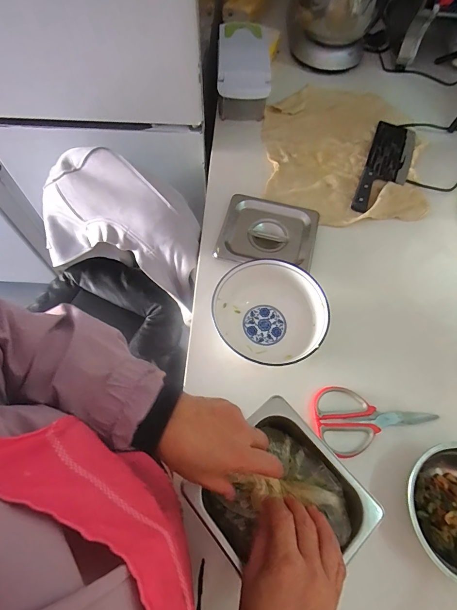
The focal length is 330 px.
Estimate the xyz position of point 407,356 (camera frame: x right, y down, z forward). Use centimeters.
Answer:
(29.8, 8.6, 54.8)

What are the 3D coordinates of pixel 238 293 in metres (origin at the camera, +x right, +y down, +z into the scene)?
(0.016, -0.019, 0.531)

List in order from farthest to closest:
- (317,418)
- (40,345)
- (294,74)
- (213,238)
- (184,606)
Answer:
(294,74) → (213,238) → (317,418) → (40,345) → (184,606)

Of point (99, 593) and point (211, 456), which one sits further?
point (211, 456)

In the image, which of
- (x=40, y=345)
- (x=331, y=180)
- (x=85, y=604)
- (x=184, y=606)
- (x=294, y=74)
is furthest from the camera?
(x=294, y=74)

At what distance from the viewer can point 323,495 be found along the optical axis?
36.7 cm

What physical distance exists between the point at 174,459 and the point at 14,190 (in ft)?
2.934

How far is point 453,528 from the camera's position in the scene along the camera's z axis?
1.318 feet

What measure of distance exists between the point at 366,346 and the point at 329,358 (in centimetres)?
7.4

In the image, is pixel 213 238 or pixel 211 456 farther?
pixel 213 238

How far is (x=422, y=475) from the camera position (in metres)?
0.460

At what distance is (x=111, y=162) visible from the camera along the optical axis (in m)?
0.585

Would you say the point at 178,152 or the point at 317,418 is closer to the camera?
the point at 317,418

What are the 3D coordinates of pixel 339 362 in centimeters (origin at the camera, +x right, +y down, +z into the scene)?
(17.6, 9.1, 52.4)

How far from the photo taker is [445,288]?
0.610 m

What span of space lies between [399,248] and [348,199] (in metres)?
0.146

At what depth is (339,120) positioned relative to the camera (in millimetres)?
797

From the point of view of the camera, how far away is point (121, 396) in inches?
11.40

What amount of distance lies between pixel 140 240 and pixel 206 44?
0.556m

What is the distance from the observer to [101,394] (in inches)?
11.48

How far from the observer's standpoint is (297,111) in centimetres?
81.0

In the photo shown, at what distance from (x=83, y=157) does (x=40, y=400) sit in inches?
18.68

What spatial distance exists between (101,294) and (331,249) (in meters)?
0.541
